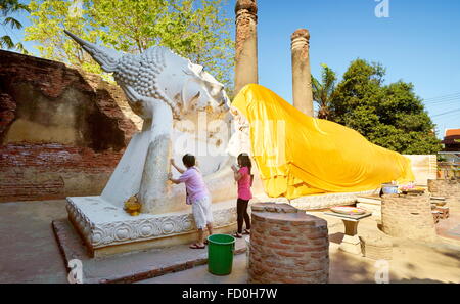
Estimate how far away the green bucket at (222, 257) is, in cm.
242.8
